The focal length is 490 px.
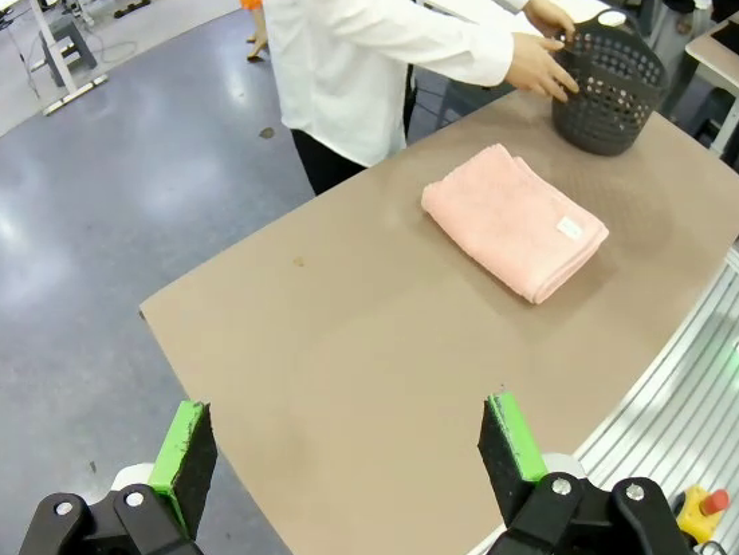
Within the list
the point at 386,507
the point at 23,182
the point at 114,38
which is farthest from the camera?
the point at 114,38

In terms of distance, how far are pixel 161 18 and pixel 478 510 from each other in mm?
3964

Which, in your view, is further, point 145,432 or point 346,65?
point 145,432

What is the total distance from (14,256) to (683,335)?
2569mm

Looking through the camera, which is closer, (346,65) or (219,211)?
(346,65)

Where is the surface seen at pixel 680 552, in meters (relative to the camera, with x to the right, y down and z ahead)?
(0.061, 0.053, 0.069)

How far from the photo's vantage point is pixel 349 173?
3.383ft

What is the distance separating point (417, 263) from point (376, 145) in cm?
27.0

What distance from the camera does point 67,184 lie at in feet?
7.040

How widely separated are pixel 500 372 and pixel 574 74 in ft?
1.837

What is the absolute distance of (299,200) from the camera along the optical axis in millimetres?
2028

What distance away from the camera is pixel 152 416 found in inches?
58.49

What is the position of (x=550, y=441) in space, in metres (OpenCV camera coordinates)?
(0.246, 0.222, 0.601)

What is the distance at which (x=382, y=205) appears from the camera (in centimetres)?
83.6

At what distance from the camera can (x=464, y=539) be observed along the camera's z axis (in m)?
0.534

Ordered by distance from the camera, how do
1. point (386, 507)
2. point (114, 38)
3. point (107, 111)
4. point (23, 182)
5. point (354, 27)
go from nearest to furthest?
point (386, 507) < point (354, 27) < point (23, 182) < point (107, 111) < point (114, 38)

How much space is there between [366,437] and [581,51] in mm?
903

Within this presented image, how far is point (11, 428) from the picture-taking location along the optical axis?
1423mm

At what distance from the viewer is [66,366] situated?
5.193 feet

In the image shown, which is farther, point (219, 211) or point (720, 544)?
point (219, 211)

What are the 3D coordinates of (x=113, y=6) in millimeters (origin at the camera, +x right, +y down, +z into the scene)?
(-2323, -2498, 3514)

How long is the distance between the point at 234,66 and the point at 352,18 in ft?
7.807

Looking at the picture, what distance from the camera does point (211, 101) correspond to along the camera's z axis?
8.105 ft
